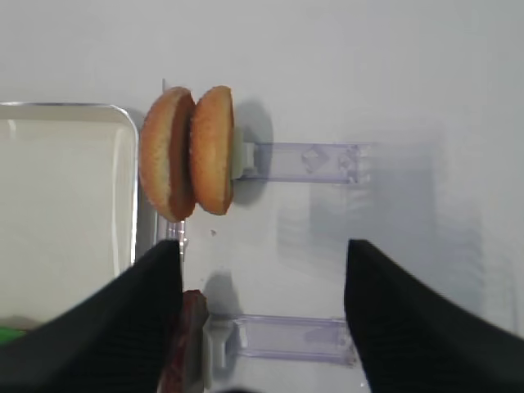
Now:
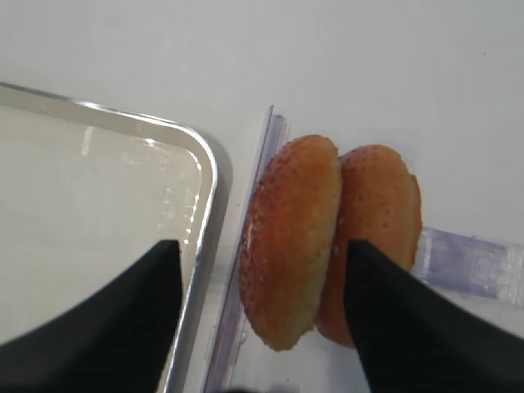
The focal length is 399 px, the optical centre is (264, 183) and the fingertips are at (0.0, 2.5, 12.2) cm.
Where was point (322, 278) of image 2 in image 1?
[166, 160]
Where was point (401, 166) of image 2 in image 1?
[223, 94]
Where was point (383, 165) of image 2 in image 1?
[211, 96]
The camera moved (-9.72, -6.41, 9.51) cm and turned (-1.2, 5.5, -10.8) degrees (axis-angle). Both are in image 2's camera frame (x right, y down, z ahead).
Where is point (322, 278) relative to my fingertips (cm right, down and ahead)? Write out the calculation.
Match in image 1: (166, 160)
Lens distortion: small
Without the rotation = (166, 160) rotated by (1.2, -5.5, 10.8) degrees = (131, 129)
Shift in x = 131 - 322 = -191 px
Pixels from centre = 131 - 264 = -133 px
Depth = (focal length * move right - pixels from centre * move ahead) / shift = (399 * (-9.72) - (-133) * 9.51) / (-191) = (-3878.28 - (-1264.83)) / (-191) = -2613.45 / (-191) = 13.7 cm
Right of the camera = (x - centre x) * depth / focal length = (322 - 264) * 13.7 / 399 = 2.0 cm
Down from the camera = (y - centre y) * depth / focal length = (278 - 183) * 13.7 / 399 = 3.3 cm
Offset = (right, down, depth) - fingertips = (2.0, 3.3, 13.7) - (0.0, 2.5, 12.2) = (2.0, 0.8, 1.5) cm
Is that point where the fingertips would close? maybe
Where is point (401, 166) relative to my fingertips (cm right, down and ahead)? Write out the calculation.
Match in image 1: (223, 94)
Lens distortion: small
Without the rotation = (223, 94) rotated by (1.2, -5.5, 10.8) degrees = (202, 74)
Shift in x = 202 - 401 = -199 px
Pixels from centre = 202 - 264 = -62 px
Depth = (focal length * move right - pixels from centre * move ahead) / shift = (399 * (-9.72) - (-62) * 9.51) / (-199) = (-3878.28 - (-589.62)) / (-199) = -3288.66 / (-199) = 16.5 cm
Right of the camera = (x - centre x) * depth / focal length = (401 - 264) * 16.5 / 399 = 5.7 cm
Down from the camera = (y - centre y) * depth / focal length = (166 - 183) * 16.5 / 399 = -0.7 cm
Offset = (right, down, depth) - fingertips = (5.7, -0.7, 16.5) - (0.0, 2.5, 12.2) = (5.7, -3.2, 4.3) cm
Is that point where the fingertips would close? no
